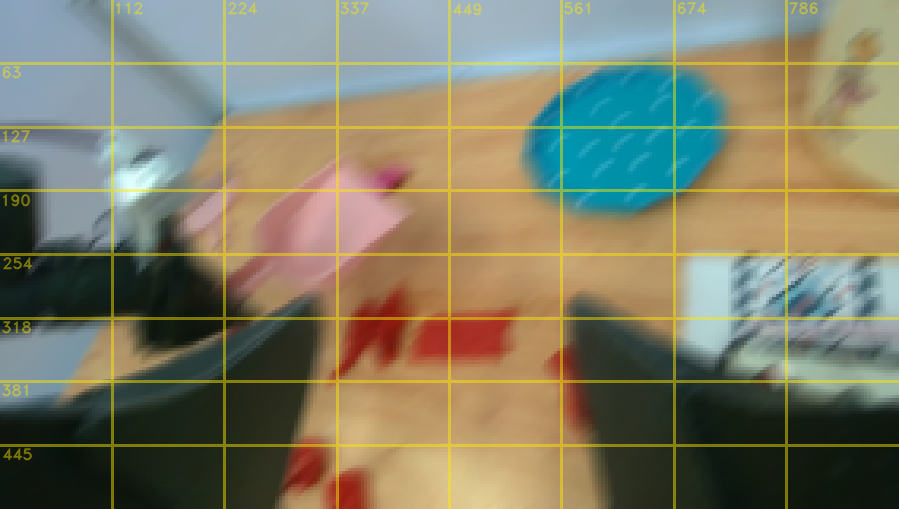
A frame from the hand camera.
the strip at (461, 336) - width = 4.5 cm
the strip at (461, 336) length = 10.0 cm
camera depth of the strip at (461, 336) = 46.6 cm
